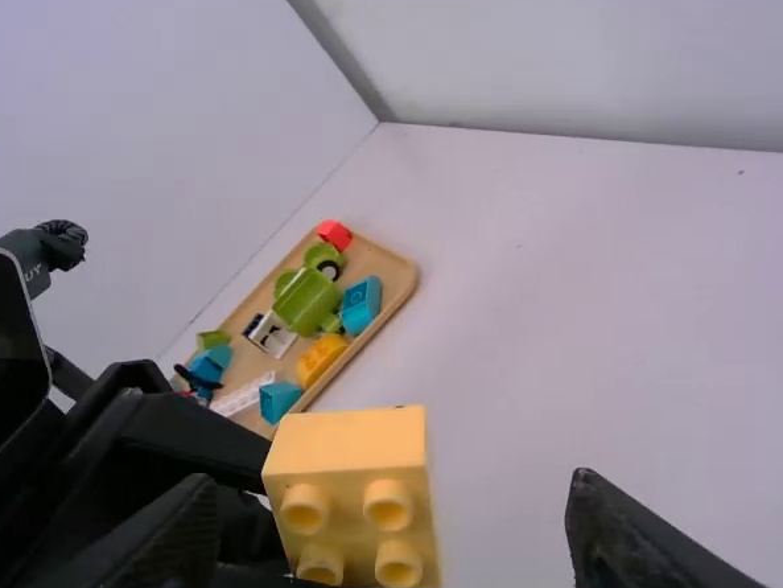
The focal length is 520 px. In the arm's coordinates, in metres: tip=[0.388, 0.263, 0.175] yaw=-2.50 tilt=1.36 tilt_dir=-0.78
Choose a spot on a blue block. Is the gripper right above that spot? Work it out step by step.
Blue block: at (361, 304)
Going straight down, the gripper lands at: (390, 499)
Error right in the image: about -0.157 m
Error up in the image: about 0.331 m
Image right, in the arm's axes = (cos(yaw), sin(yaw)) = (cos(-2.50), sin(-2.50)) = (-0.801, -0.598)
Image up, in the arm's axes = (-sin(yaw), cos(yaw)) = (0.598, -0.801)
Move = error right * image right + error up * image up = -0.157 * (-0.801, -0.598) + 0.331 * (0.598, -0.801) = (0.324, -0.171) m
Target = tip + move = (0.388, 0.263) + (0.324, -0.171) = (0.712, 0.092) m
Length of the move = sqrt(0.324^2 + (-0.171)^2) = 0.366 m
Lined up (within 0.02 m)? 0.366 >= 0.02, so no
